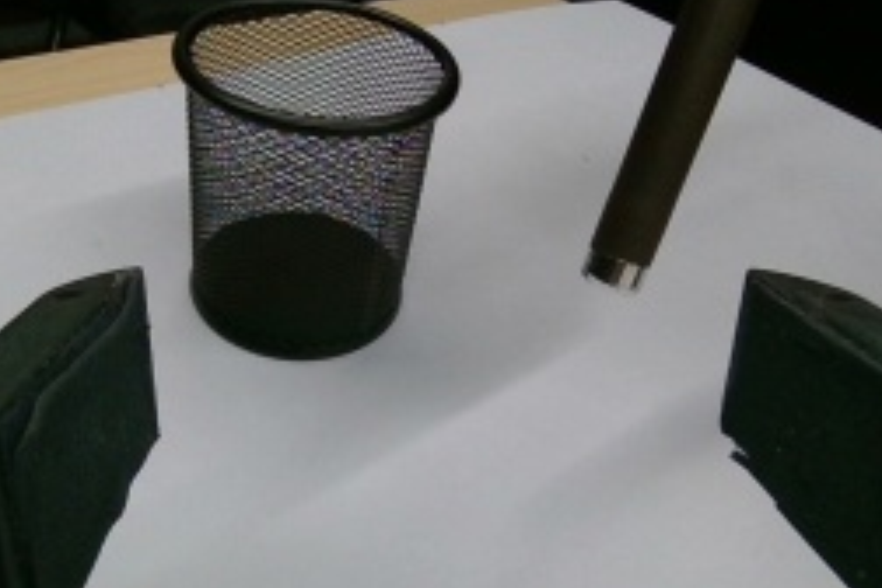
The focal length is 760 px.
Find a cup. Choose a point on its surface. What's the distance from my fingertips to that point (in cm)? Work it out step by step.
Where the fingertips would meet: pixel (461, 355), depth ~ 11.2 cm
Cup: pixel (323, 82), depth ~ 27.8 cm
Ahead = object depth - fingertip depth = 27.8 - 11.2 = 16.6 cm
Right of the fingertips ~ -3.4 cm
Down from the fingertips ~ -9.0 cm
Distance = sqrt(ahead**2 + right**2 + down**2) = sqrt(16.6**2 + (-3.4)**2 + (-9.0)**2) = 19.2 cm
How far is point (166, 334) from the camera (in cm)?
27.3
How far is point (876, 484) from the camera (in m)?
0.078
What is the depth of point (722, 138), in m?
0.454
